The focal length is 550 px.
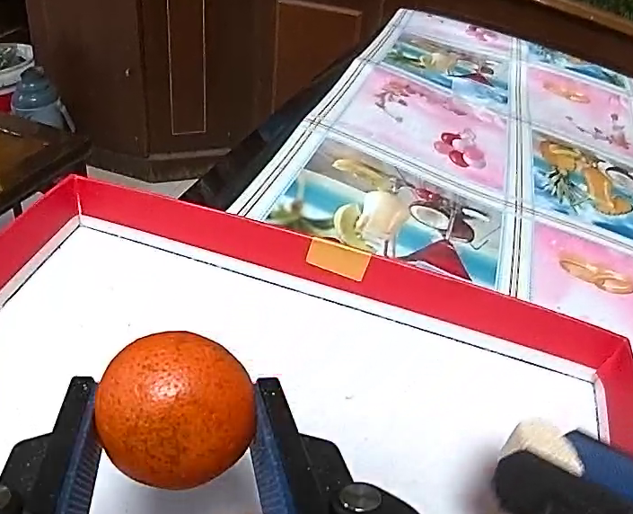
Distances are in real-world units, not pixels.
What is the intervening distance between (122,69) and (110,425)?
150.4cm

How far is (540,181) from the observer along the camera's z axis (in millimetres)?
377

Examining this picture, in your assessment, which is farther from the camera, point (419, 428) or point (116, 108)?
point (116, 108)

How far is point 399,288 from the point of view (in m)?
0.228

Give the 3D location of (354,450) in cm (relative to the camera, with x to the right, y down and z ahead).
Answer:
(1.5, 6.6, 18.3)

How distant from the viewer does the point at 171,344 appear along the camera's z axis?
0.106 metres

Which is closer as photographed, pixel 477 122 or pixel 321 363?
pixel 321 363

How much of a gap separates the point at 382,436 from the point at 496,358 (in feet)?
0.226

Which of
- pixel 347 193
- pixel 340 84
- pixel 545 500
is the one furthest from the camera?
pixel 340 84

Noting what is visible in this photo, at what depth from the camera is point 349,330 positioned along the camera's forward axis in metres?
0.227

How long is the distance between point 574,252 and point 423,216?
0.333ft

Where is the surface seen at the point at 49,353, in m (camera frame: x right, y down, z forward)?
(-0.099, 0.037, 0.189)

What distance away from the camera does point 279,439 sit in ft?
0.320

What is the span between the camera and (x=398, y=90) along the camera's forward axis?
444mm

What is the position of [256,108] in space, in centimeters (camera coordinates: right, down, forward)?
(-16.4, -42.8, 155.6)

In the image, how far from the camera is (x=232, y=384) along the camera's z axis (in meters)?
0.108

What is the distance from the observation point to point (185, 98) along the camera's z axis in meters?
1.503

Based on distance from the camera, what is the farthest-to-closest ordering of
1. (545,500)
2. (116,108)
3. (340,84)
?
(116,108) > (340,84) > (545,500)

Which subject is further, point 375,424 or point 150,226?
point 150,226

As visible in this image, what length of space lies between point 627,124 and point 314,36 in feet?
3.315

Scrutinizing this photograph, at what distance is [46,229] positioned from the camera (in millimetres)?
222

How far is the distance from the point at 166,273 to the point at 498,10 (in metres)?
1.224

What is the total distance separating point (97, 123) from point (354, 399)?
1.569m
